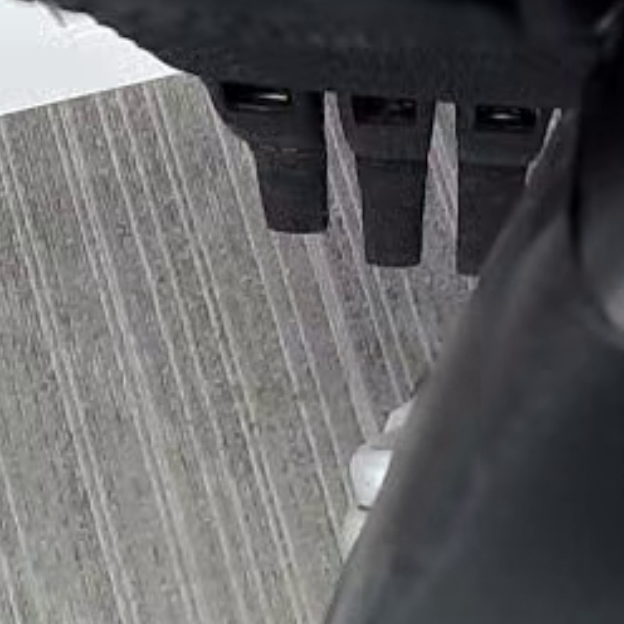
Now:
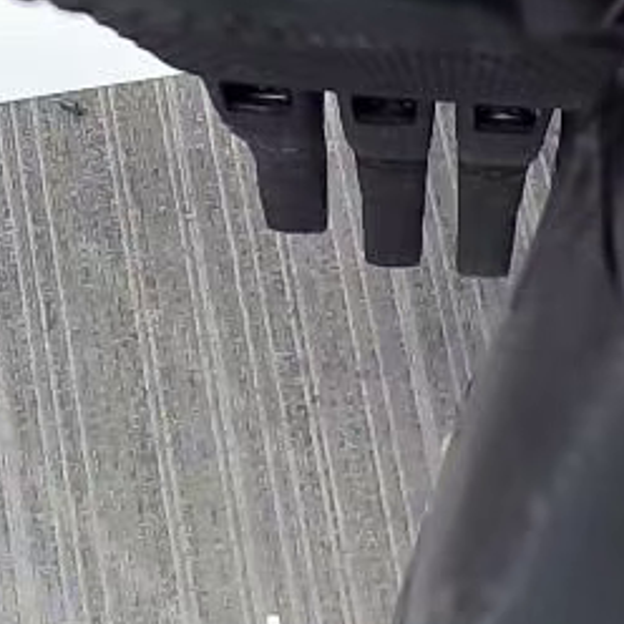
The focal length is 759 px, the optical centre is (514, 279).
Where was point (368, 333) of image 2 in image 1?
[302, 352]
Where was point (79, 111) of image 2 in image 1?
out of view
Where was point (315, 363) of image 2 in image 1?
[249, 389]
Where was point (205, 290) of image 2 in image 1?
[123, 322]
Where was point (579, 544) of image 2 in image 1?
moved
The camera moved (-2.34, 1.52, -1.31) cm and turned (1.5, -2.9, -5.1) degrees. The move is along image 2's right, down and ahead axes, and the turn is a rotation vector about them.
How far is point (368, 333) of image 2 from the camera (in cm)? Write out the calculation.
In image 1: (302, 352)
Lens distortion: small
With the camera's turn undone = (302, 352) rotated by (-1.5, 2.9, 5.1) degrees = (336, 354)
Disparity in x = 336 - 368 = -32 px
Pixels from centre = 336 - 514 = -178 px
Depth = (focal length × move right - pixels from centre × move ahead) / disparity = (759 × (-2.34) - (-178) × (-1.31)) / (-32) = (-1776.06 - 233.18) / (-32) = -2009.24 / (-32) = 62.8 cm
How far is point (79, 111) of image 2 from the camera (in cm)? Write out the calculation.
In image 1: out of view, so can't triangulate
Depth ≈ 64.4 cm
